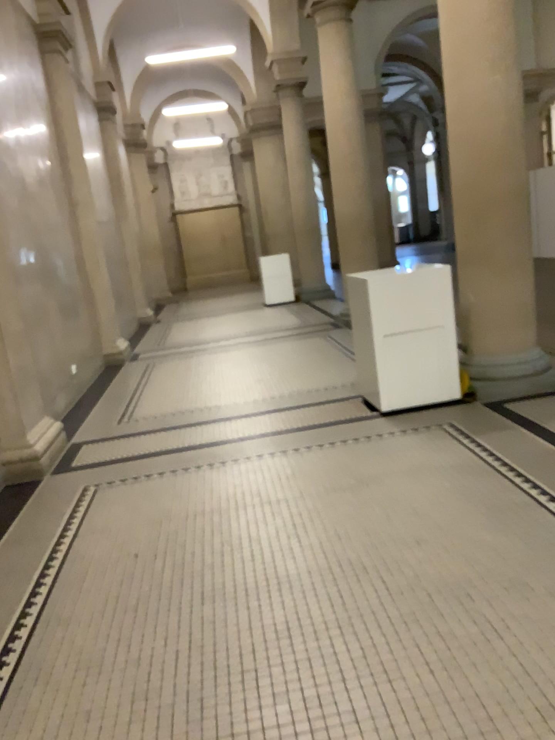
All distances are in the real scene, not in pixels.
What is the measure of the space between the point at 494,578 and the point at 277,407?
9.05ft

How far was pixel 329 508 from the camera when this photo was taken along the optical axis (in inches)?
123

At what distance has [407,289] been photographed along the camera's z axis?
14.3 ft

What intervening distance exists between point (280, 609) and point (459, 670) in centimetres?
70

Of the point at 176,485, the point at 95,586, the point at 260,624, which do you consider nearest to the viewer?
the point at 260,624

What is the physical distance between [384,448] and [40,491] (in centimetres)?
218

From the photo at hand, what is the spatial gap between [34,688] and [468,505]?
6.41 ft

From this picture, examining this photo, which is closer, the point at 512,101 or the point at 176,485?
the point at 176,485

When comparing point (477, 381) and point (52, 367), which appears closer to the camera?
point (477, 381)

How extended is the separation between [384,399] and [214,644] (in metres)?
2.59

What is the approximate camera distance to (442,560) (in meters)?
2.50

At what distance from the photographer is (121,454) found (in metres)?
4.41

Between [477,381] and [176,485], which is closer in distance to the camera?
[176,485]

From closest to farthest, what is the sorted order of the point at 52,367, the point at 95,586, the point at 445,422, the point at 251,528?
1. the point at 95,586
2. the point at 251,528
3. the point at 445,422
4. the point at 52,367

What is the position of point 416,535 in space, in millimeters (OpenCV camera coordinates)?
(603, 731, 2734)

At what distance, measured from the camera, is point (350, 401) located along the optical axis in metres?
4.84

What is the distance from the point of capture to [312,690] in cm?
190

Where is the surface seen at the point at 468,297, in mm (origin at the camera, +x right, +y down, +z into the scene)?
(1392, -514, 4582)

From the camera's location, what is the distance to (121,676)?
6.88 feet

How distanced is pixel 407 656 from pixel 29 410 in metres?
3.31

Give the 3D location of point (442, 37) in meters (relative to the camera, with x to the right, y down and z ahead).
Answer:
(1.12, -2.27, 4.28)

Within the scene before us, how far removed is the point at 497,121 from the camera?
13.9 feet

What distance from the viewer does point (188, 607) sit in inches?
96.0
